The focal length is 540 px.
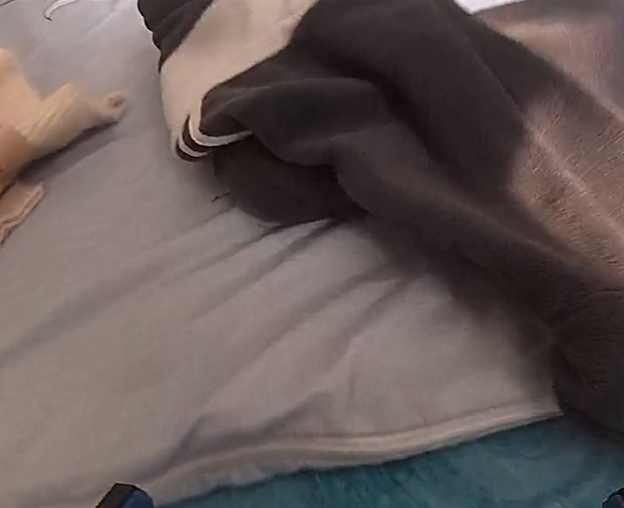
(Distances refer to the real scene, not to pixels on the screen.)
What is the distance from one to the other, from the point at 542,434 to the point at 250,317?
0.402 feet

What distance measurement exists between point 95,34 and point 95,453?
623mm

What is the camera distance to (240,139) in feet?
0.799

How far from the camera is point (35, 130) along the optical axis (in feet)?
1.187

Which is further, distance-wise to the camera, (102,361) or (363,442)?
(102,361)

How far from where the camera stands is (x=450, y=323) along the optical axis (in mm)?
186

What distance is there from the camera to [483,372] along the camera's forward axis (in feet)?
0.565

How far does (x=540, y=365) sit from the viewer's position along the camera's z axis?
17.0cm

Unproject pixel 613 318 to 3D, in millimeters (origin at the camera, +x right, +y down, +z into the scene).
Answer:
(91, 18, 145)

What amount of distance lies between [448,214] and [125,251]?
183mm

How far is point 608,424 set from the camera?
146mm

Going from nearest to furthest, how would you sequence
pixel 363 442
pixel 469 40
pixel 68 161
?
1. pixel 363 442
2. pixel 469 40
3. pixel 68 161

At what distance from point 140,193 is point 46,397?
145 millimetres

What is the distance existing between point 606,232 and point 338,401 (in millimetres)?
106

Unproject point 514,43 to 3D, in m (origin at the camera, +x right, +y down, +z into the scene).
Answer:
(0.081, -0.090, 0.202)

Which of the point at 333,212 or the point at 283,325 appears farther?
the point at 333,212

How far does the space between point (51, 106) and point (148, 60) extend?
0.159 meters

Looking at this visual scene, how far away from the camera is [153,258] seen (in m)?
0.266

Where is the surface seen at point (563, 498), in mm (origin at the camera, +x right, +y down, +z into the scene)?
(82, 79, 149)

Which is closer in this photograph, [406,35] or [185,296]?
[406,35]

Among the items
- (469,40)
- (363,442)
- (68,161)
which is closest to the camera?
(363,442)

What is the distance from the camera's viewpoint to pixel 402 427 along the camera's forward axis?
0.559ft

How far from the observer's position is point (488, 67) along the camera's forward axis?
7.68 inches
